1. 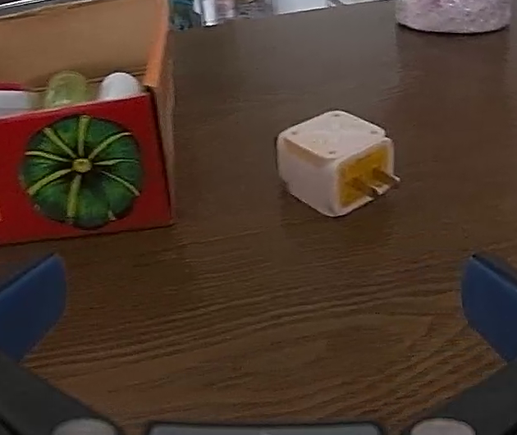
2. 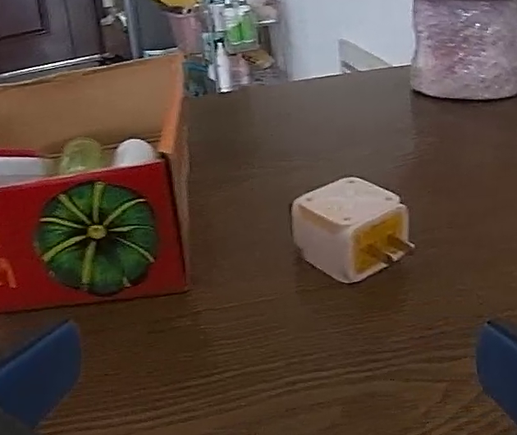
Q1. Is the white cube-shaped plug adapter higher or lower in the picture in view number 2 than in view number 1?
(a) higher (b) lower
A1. (b)

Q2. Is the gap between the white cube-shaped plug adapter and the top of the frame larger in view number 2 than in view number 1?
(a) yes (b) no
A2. (a)

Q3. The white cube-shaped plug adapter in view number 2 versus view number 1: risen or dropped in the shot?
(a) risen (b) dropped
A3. (b)

